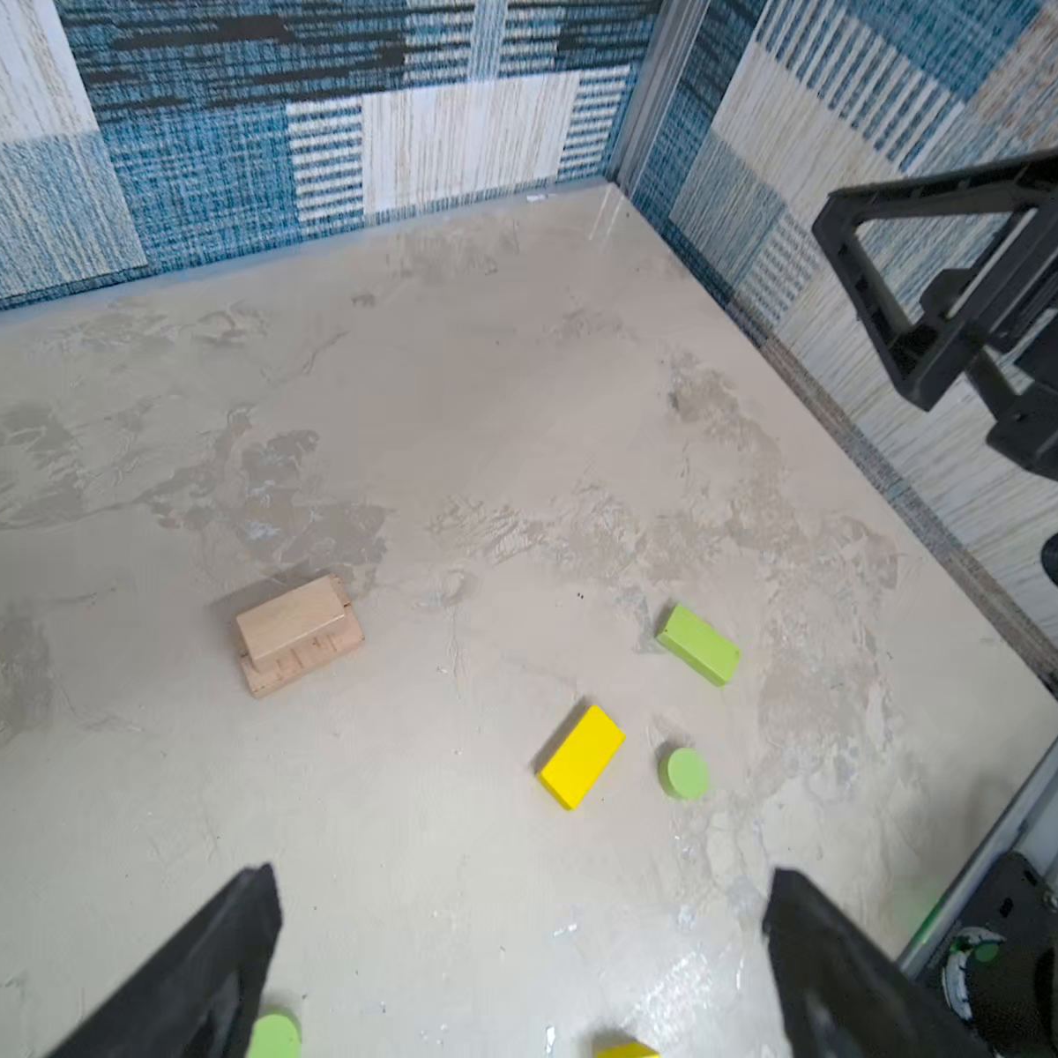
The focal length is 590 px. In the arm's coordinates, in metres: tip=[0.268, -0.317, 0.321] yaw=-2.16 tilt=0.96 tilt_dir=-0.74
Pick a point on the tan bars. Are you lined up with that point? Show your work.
Tan bars: pixel (301, 633)
Spot straight below the gripper: (405, 845)
Offset right in the image ~ -0.076 m
Offset up in the image ~ 0.109 m
Image right, in the arm's axes = (cos(yaw), sin(yaw)) = (cos(-2.16), sin(-2.16)) = (-0.556, -0.831)
Image up, in the arm's axes = (-sin(yaw), cos(yaw)) = (0.831, -0.556)
Move = offset right * image right + offset up * image up = -0.076 * (-0.556, -0.831) + 0.109 * (0.831, -0.556) = (0.133, 0.003) m
New position = tip + move = (0.268, -0.317) + (0.133, 0.003) = (0.401, -0.314) m
Distance to move = sqrt(0.133**2 + 0.003**2) = 0.133 m
Lined up (within 0.02 m)? 0.133 >= 0.02, so no
